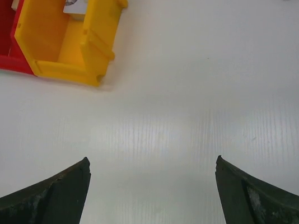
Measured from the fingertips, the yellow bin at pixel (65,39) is 13 in away.
